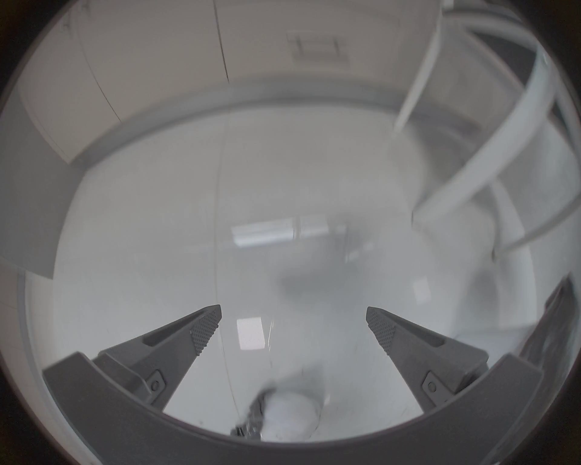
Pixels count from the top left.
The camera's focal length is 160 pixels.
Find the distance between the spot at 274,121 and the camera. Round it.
38cm.
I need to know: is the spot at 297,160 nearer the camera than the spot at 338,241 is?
No.
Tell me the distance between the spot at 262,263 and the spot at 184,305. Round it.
15cm.
